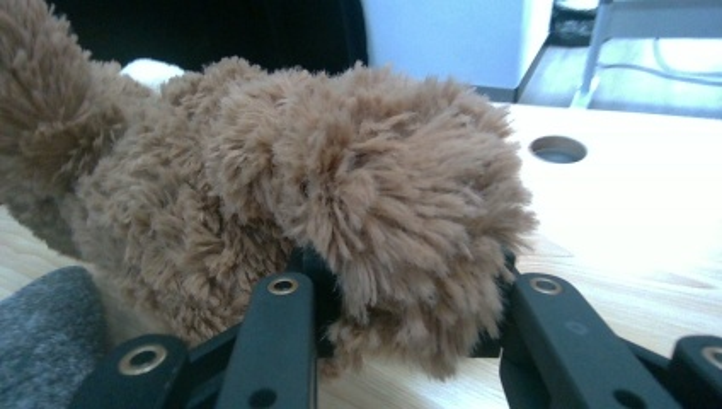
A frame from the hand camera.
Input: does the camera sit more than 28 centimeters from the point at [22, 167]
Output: No
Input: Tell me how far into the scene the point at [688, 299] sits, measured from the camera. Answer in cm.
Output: That's 22 centimeters.
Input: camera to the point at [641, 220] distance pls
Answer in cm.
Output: 27 centimeters or so.
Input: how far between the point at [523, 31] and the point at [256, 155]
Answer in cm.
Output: roughly 181 centimeters
